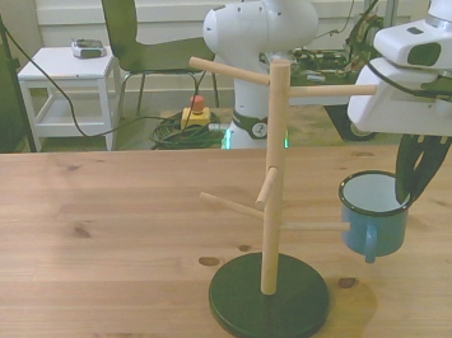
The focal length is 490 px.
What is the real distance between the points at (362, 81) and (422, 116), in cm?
7.8
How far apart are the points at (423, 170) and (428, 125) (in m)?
0.07
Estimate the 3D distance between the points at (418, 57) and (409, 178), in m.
0.16
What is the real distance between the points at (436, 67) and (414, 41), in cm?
4.1
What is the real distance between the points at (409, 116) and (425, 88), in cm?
3.3
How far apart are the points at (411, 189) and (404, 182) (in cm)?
2.2
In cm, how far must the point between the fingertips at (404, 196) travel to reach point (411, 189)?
1.5
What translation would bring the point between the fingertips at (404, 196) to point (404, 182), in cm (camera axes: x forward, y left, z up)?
-2.4, 1.1, 1.7
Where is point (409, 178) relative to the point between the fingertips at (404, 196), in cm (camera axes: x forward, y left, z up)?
-2.7, 0.6, 2.2
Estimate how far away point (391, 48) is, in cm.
50.0
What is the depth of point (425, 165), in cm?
58.5
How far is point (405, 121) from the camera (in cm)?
54.5
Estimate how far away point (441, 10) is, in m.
0.49
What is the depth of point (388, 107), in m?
0.54
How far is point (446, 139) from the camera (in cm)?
56.8
